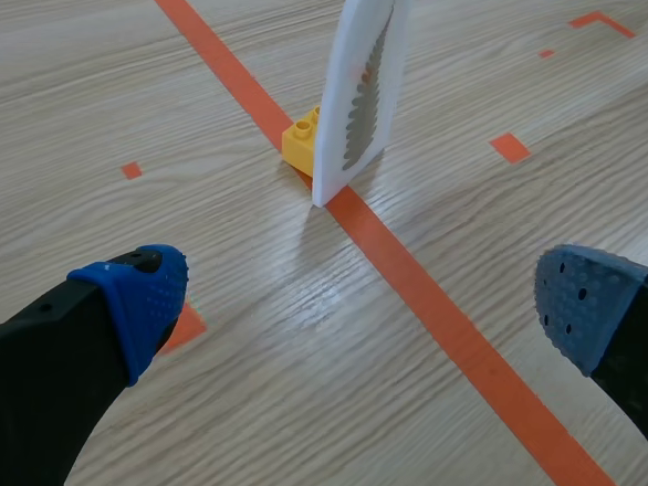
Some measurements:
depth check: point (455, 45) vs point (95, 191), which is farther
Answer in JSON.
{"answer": "point (455, 45)"}
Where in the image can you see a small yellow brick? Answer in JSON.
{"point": [301, 144]}
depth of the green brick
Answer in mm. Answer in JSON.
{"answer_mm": null}
